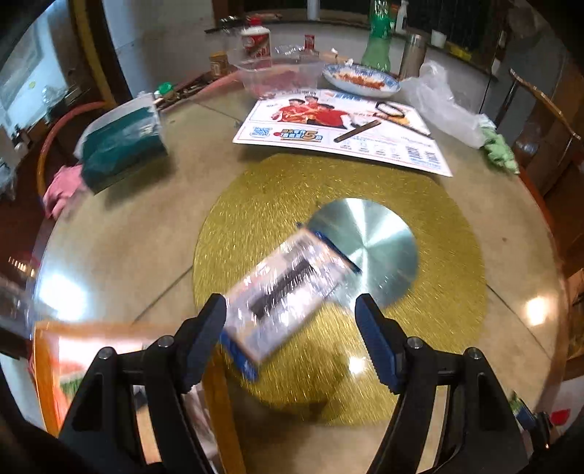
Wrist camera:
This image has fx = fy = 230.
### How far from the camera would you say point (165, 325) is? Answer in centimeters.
Somewhere near 19.4 centimeters.

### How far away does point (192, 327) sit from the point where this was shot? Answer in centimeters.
Estimated at 8.5 centimeters.

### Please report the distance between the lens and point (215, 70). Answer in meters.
Roughly 0.486 meters.

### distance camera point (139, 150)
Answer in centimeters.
Depth: 23.7 centimeters.

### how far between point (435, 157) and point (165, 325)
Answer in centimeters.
About 42.4 centimeters.

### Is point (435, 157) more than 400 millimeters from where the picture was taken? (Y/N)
N

